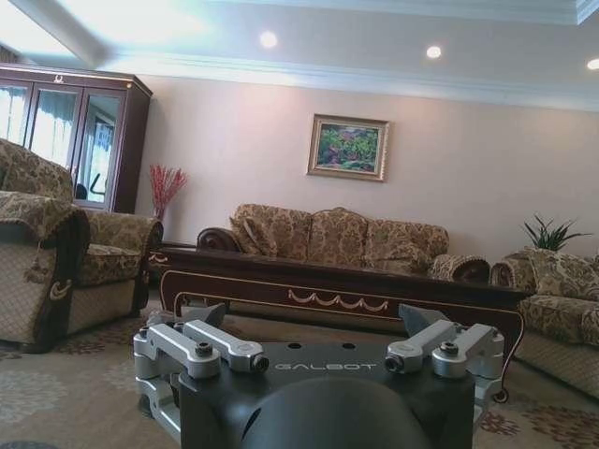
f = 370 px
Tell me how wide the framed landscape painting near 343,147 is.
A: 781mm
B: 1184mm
A: 781mm
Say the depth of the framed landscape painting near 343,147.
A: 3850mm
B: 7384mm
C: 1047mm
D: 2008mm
A: 3850mm
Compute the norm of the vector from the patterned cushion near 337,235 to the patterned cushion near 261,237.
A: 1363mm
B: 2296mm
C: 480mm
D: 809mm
D: 809mm
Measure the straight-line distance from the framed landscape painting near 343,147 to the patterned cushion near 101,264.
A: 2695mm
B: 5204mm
A: 2695mm
